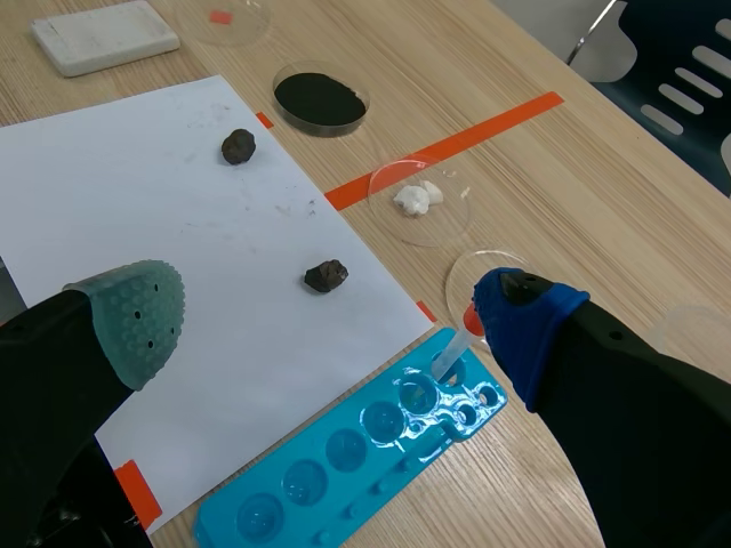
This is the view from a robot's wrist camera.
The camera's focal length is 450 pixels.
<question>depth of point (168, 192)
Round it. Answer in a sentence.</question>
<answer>It's roughly 33 cm from the lens.</answer>
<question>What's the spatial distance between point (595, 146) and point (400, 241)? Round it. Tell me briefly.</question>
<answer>Just about 27 cm.</answer>
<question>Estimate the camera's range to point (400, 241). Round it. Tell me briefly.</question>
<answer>About 35 cm from the camera.</answer>
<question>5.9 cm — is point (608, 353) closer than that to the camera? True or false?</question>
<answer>False.</answer>
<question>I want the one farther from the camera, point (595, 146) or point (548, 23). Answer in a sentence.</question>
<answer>That's point (548, 23).</answer>
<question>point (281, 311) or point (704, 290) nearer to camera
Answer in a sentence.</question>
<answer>The nearer one is point (281, 311).</answer>
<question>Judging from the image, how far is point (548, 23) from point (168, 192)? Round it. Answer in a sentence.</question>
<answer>They're about 104 cm apart.</answer>
